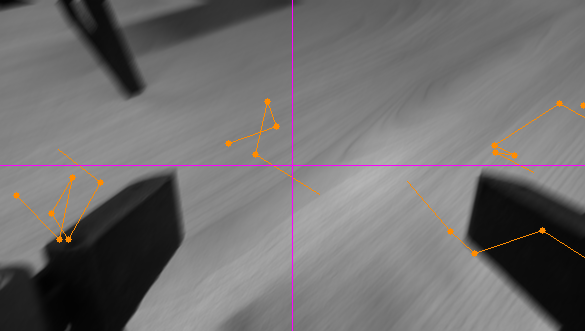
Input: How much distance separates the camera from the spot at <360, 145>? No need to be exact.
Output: About 20cm
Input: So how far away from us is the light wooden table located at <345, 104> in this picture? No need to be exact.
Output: About 23cm
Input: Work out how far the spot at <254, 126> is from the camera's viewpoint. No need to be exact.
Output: About 22cm
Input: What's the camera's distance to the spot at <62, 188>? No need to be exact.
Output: About 18cm
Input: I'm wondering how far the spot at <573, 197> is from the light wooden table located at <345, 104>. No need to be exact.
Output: About 15cm
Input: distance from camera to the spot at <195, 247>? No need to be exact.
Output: About 15cm
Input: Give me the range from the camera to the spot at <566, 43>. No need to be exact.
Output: About 29cm
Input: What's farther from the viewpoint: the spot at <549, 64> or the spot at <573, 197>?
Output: The spot at <549, 64>
